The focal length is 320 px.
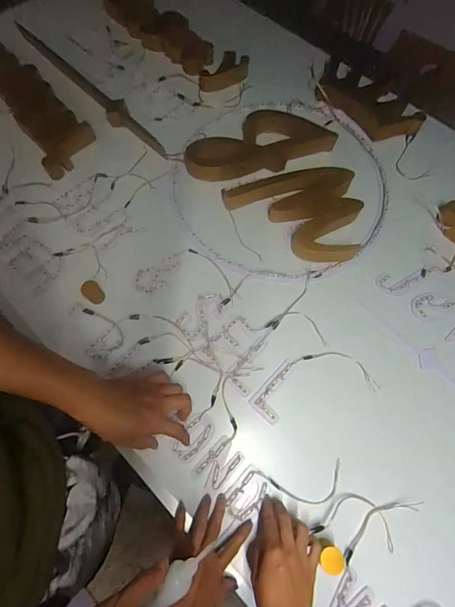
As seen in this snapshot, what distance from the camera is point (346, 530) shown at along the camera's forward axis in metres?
0.499

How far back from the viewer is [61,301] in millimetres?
619

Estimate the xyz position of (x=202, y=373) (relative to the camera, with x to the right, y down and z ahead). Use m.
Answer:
(-0.044, 0.127, 0.582)

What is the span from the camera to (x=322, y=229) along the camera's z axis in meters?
0.689

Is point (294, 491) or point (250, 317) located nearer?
point (294, 491)

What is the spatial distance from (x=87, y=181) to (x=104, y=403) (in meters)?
0.545

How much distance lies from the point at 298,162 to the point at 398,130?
0.888 feet

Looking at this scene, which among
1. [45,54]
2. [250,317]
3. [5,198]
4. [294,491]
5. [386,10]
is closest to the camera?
[294,491]

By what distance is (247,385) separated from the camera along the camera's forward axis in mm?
580

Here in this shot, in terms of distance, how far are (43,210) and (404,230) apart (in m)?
0.782

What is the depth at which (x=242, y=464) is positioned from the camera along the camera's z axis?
1.751 ft

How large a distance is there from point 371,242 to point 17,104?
35.00 inches

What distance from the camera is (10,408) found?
0.414m

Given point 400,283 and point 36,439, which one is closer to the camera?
point 36,439

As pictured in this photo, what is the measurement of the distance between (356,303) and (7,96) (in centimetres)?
94.8

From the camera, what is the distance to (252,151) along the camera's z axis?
0.726 m

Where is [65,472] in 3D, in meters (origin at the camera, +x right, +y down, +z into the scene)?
(-0.246, 0.256, 0.484)

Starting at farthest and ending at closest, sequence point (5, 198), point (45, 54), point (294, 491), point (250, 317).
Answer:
point (45, 54) > point (5, 198) > point (250, 317) > point (294, 491)

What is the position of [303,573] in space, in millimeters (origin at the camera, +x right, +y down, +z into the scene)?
(100, 355, 423)

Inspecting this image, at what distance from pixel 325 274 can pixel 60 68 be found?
0.837 m

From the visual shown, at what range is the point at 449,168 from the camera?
0.754 m

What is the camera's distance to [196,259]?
2.188ft

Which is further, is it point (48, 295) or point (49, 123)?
point (49, 123)
